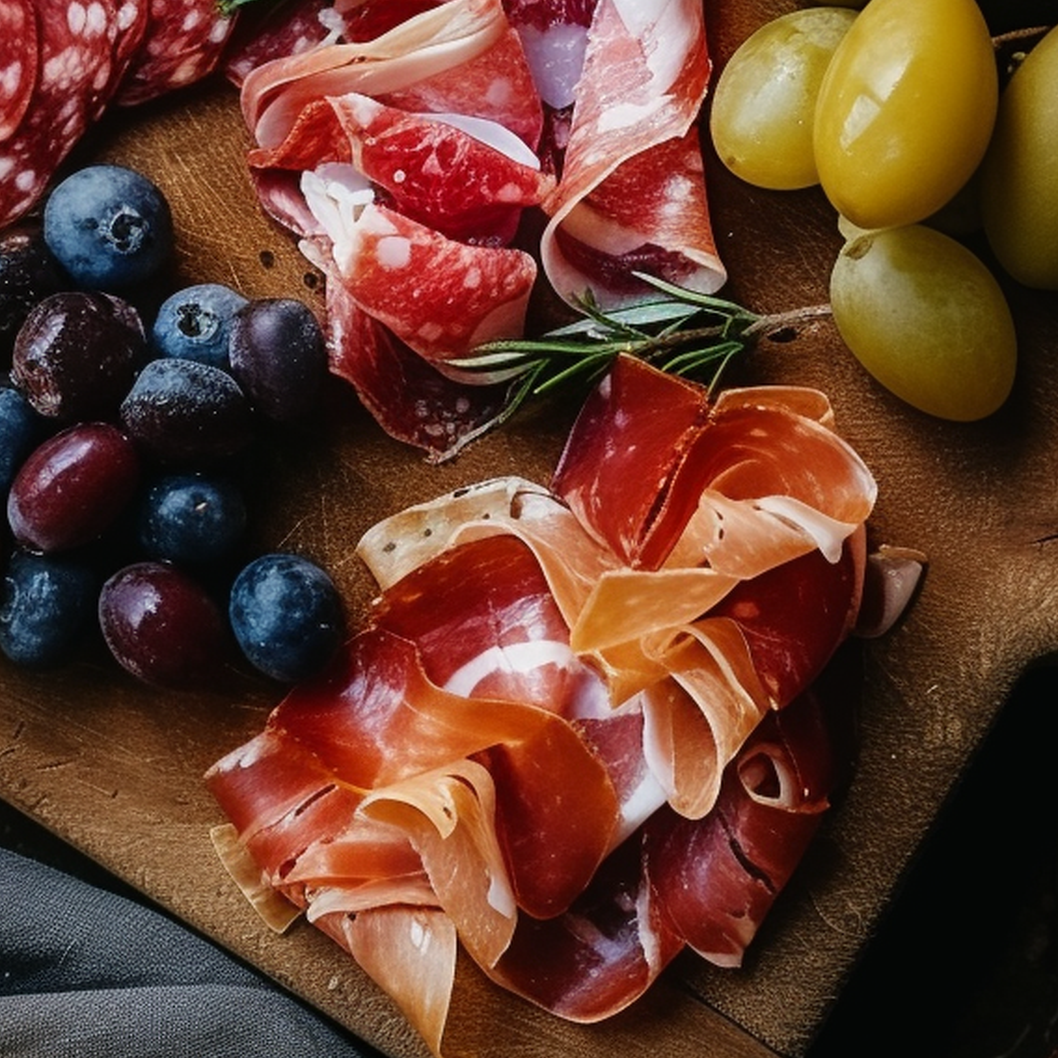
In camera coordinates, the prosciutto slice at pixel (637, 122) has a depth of 12.5 in.
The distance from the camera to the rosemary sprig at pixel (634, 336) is 12.5 in.
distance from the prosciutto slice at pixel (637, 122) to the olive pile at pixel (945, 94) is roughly 1.6 in
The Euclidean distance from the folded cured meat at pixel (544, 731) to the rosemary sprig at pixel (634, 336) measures 1.7 in.
